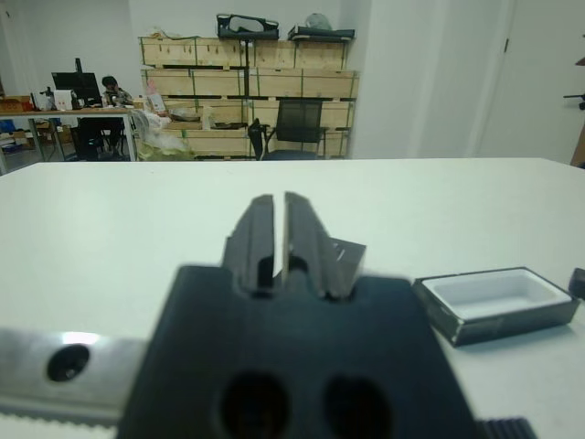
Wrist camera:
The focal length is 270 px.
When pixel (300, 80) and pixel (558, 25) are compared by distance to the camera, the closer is pixel (558, 25).
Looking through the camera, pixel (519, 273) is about 0.7 feet away.
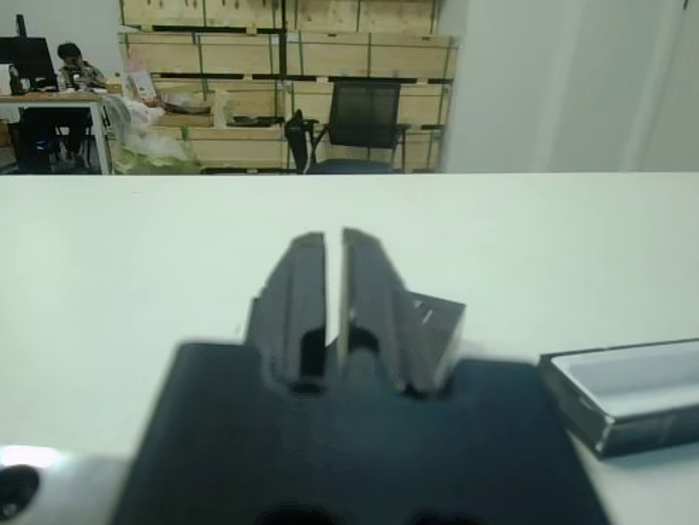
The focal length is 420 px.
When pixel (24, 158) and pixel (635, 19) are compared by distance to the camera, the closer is pixel (635, 19).
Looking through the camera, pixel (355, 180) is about 2.2 feet away.
